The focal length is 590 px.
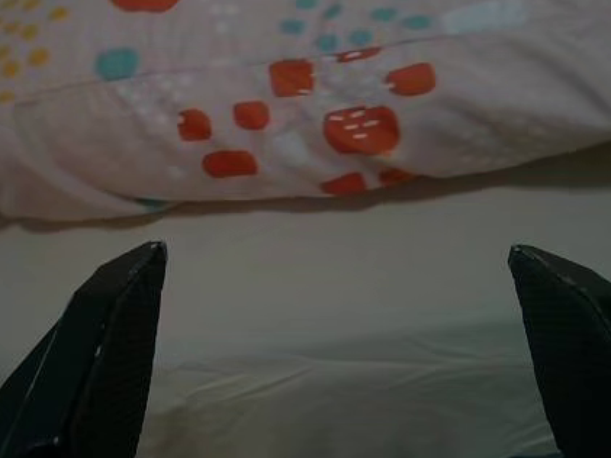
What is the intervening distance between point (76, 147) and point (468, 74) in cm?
26.0

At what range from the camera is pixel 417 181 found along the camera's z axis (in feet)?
1.435

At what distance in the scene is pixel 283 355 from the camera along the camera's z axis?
405mm

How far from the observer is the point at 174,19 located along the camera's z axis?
1.274ft

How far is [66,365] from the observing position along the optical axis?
0.076 m

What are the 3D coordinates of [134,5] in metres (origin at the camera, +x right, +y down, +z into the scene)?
(-0.118, -0.155, 0.396)

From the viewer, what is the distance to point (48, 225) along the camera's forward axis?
491 millimetres

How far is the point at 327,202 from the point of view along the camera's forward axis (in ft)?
1.446

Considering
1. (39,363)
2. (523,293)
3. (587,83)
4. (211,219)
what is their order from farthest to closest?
(211,219) > (587,83) > (523,293) > (39,363)

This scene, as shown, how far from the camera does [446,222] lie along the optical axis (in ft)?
1.380

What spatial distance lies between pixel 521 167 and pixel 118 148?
28.7 cm

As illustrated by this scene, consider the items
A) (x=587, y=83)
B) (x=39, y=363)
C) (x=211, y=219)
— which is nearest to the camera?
(x=39, y=363)

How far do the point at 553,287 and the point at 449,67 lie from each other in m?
0.276

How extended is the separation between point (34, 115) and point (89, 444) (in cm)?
37.0

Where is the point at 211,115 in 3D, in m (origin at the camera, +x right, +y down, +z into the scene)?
(-0.060, -0.073, 0.374)

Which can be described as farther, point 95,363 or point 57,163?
point 57,163

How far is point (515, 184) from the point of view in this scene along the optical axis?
0.426m

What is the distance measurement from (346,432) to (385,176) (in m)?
0.200

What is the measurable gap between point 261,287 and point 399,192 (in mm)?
122

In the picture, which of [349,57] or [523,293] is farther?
[349,57]

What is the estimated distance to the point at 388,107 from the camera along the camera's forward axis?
0.360m

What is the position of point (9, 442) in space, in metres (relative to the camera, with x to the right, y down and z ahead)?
(-0.033, 0.024, 0.067)
